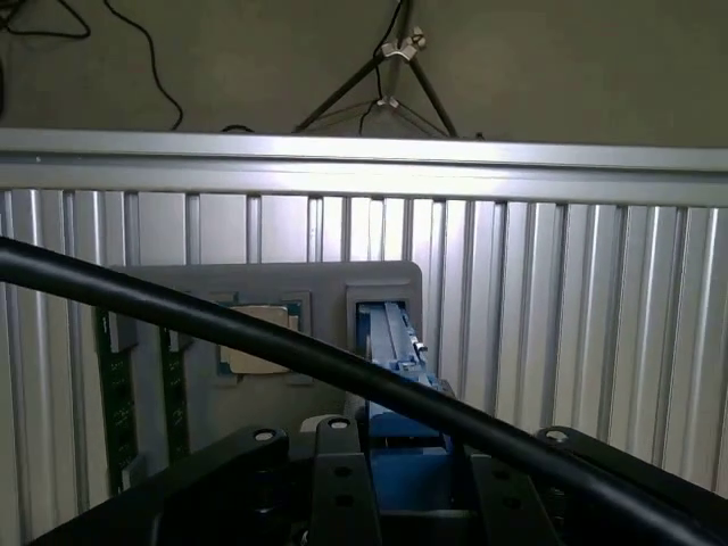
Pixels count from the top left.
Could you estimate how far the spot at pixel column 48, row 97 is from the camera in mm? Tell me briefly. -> Roughly 1104 millimetres from the viewpoint.
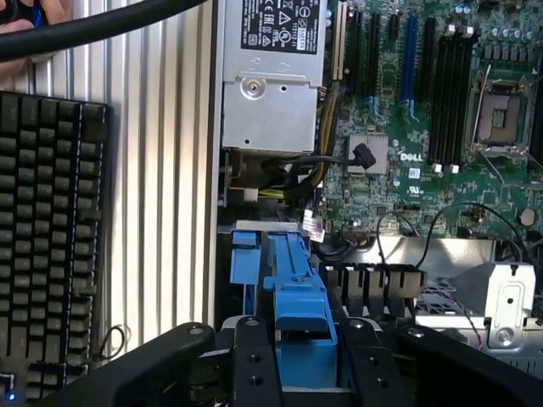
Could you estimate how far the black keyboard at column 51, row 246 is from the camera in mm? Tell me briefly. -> Roughly 357 millimetres from the viewpoint.
